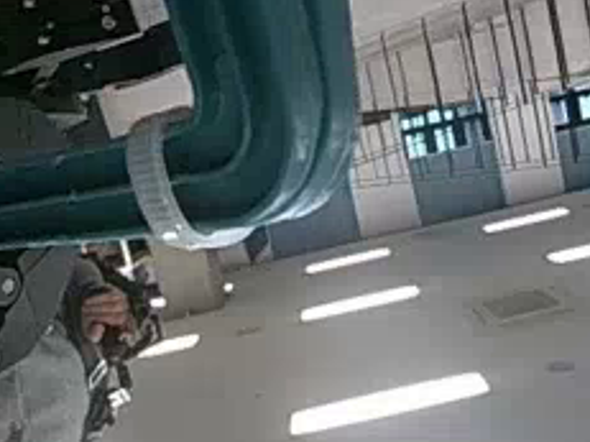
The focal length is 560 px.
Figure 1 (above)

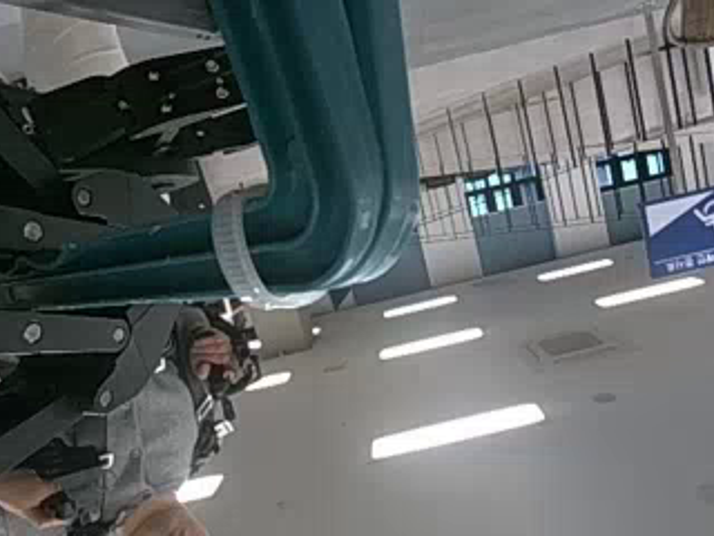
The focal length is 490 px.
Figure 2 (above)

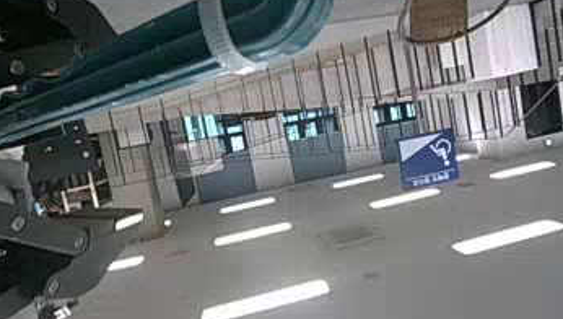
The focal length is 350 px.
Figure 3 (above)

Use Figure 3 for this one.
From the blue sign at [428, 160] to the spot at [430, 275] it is 3.9 feet.
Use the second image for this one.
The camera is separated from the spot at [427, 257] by 26.7 feet.
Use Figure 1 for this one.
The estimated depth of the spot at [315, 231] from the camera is 27.5 feet.
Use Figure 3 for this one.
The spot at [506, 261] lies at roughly 10.6 feet from the camera.
